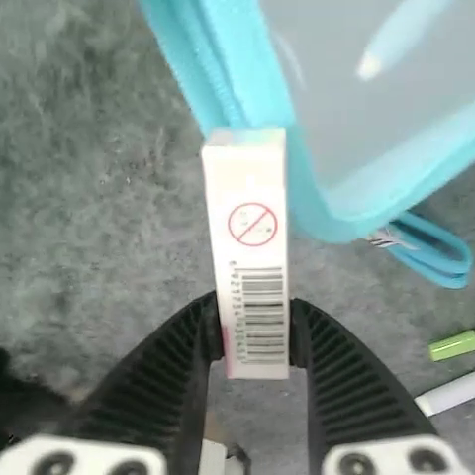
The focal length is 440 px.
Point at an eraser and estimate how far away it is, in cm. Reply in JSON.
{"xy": [246, 198], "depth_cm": 10.0}
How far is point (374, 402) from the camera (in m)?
0.091
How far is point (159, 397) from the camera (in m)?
0.089
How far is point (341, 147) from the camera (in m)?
0.200
